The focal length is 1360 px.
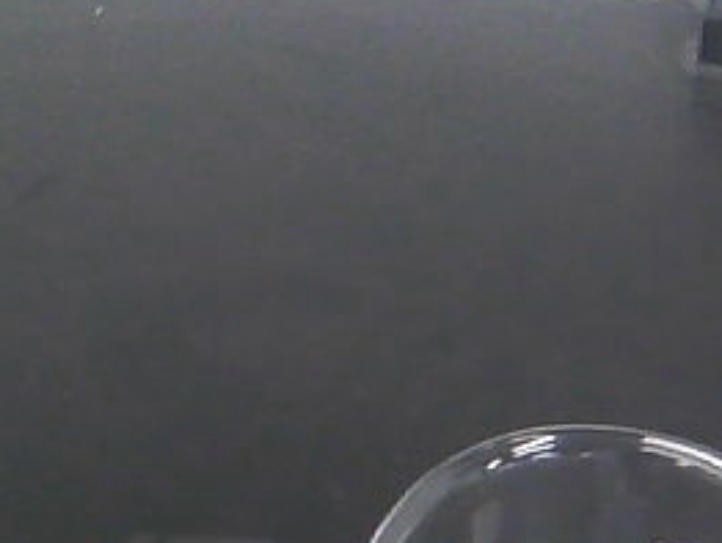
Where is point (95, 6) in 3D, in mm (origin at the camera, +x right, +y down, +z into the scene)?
(-123, -124, 660)

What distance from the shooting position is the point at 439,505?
0.731 feet

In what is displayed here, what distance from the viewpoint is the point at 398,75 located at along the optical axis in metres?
0.599

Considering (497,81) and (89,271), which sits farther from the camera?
(497,81)

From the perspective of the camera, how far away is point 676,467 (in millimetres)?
228

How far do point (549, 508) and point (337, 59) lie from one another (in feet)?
1.329

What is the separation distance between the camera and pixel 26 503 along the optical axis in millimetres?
374

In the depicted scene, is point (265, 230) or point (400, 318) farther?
point (265, 230)

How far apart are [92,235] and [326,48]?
0.578 feet

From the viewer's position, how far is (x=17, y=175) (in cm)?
52.6

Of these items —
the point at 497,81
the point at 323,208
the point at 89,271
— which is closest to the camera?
the point at 89,271

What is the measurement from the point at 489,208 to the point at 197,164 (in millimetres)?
115

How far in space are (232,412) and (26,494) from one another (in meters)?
0.061

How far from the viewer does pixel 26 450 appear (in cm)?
39.3

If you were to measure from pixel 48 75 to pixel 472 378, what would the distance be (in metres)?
0.274

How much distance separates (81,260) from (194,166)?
0.072 m

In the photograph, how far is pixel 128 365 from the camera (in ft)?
1.394

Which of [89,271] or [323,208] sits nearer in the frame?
[89,271]

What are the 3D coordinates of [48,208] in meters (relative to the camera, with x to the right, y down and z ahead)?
(-0.111, -0.023, 0.507)

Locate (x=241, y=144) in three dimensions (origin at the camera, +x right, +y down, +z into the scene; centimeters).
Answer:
(-4.7, -5.0, 54.5)

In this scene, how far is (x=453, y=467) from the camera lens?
8.94 inches

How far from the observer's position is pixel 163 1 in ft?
2.187

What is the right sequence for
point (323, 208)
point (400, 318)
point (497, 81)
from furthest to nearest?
1. point (497, 81)
2. point (323, 208)
3. point (400, 318)
